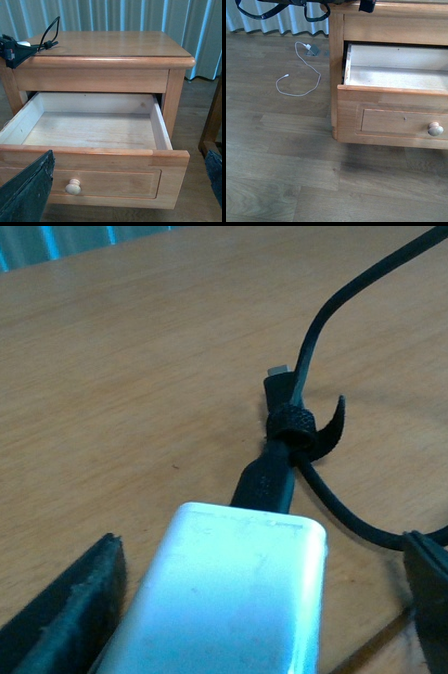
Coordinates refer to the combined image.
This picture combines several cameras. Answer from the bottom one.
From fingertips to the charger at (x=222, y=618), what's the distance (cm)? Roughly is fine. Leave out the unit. 2
